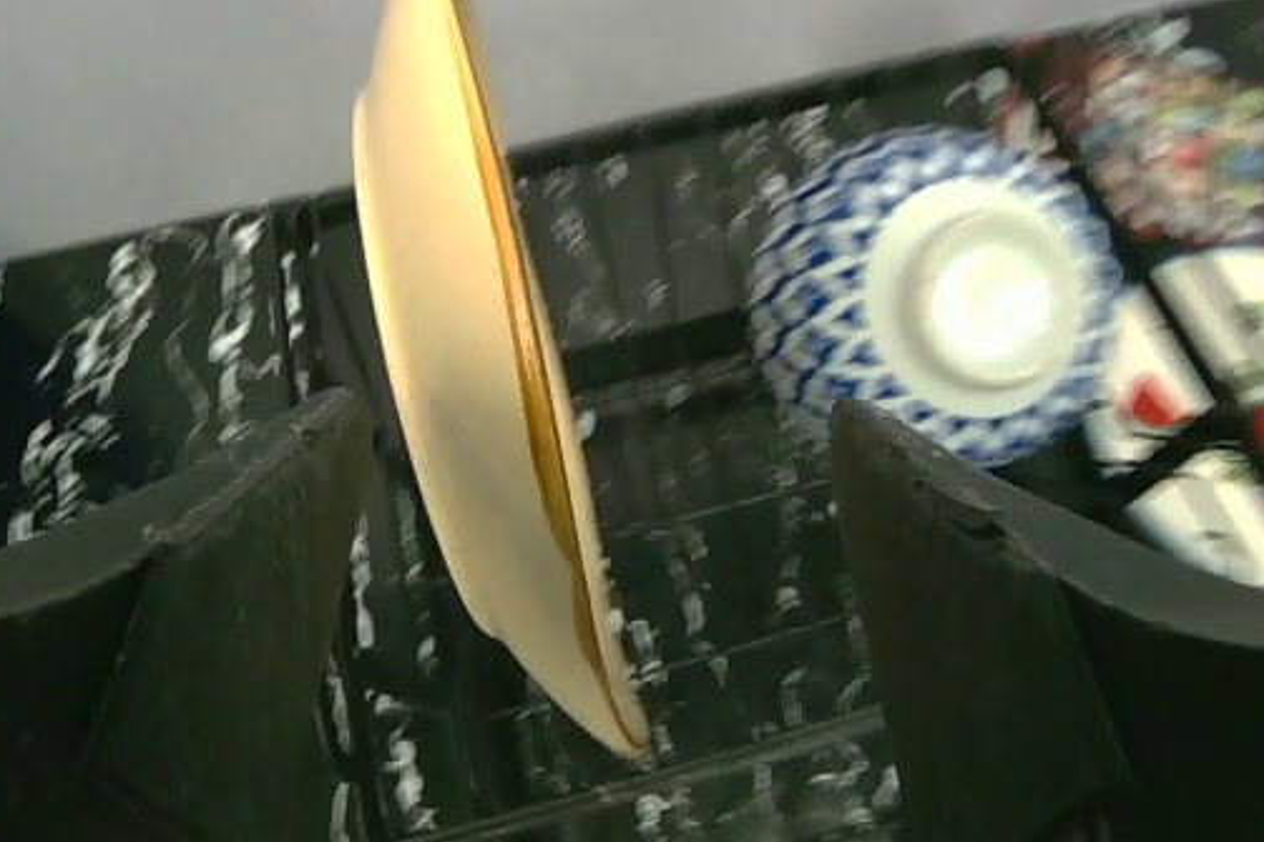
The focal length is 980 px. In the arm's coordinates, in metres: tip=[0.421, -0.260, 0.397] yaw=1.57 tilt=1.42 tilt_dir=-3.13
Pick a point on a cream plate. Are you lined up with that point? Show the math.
Cream plate: pixel (481, 405)
Where the gripper would land, going straight down: (641, 738)
Offset right in the image: about -0.020 m
Offset up in the image: about 0.005 m
Image right, in the arm's axes = (cos(yaw), sin(yaw)) = (cos(1.57), sin(1.57)) = (0.001, 1.000)
Image up, in the arm's axes = (-sin(yaw), cos(yaw)) = (-1.000, 0.001)
Move = offset right * image right + offset up * image up = -0.020 * (0.001, 1.000) + 0.005 * (-1.000, 0.001) = (-0.005, -0.020) m
New position = tip + move = (0.421, -0.260) + (-0.005, -0.020) = (0.416, -0.280) m
Distance to move = sqrt((-0.005)^2 + (-0.020)^2) = 0.021 m
Lined up (within 0.02 m)? 0.021 >= 0.02, so no
